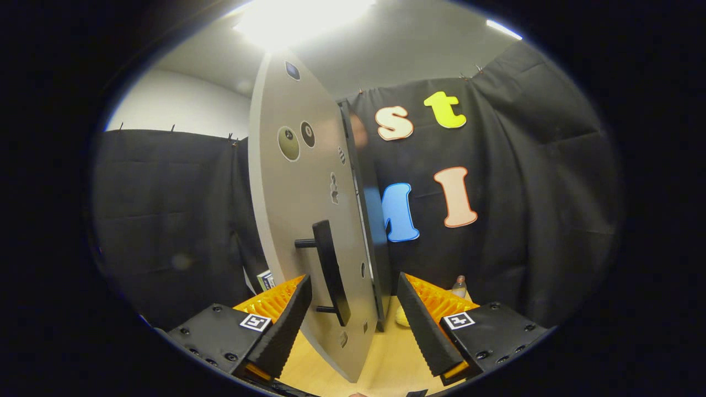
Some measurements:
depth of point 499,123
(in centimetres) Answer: Approx. 62.9 cm.
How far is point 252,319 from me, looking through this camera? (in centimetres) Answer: Approx. 6.5 cm.
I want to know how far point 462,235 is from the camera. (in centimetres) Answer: Approx. 76.7 cm.
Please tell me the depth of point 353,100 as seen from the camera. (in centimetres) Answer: Approx. 96.4 cm.
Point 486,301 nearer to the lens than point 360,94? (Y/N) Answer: Y.
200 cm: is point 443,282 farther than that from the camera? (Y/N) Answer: N.
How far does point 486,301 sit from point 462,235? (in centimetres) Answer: Approx. 49.5 cm.
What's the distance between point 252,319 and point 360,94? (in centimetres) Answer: Approx. 125.0 cm.
